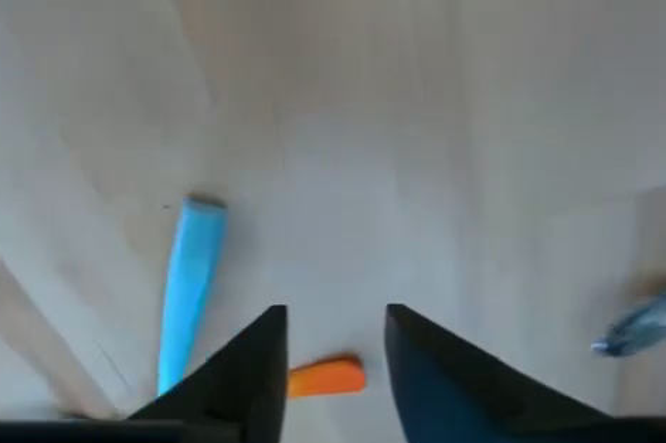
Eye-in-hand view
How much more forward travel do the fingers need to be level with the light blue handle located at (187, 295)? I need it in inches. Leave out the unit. 1.6
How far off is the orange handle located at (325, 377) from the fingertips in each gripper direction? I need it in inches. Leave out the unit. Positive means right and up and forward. (0.0, -2.1, 2.1)
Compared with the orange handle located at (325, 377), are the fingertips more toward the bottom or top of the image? Top
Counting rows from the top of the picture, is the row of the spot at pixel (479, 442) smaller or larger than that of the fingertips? Larger
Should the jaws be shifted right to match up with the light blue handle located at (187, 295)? No
